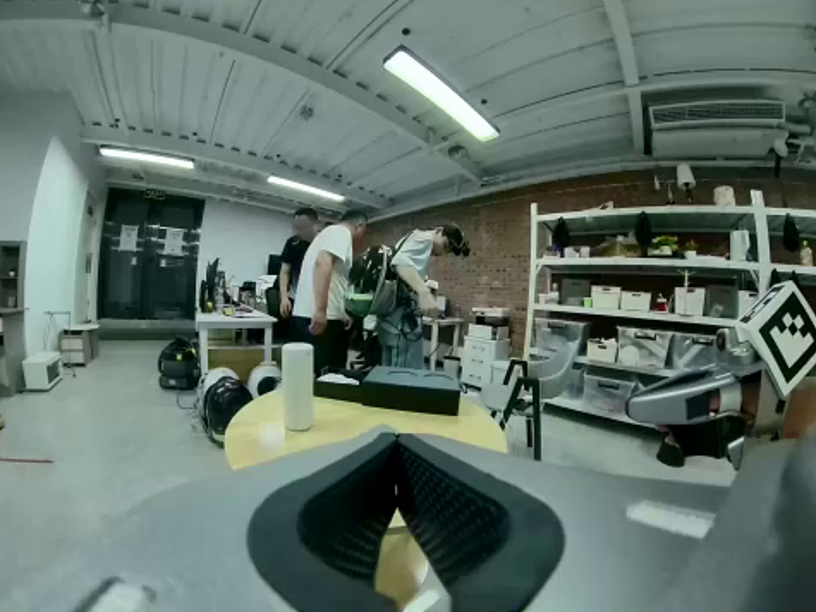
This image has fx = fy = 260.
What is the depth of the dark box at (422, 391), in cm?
63.8
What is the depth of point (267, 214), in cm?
492.9
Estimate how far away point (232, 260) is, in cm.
458.0
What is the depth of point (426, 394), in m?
0.61
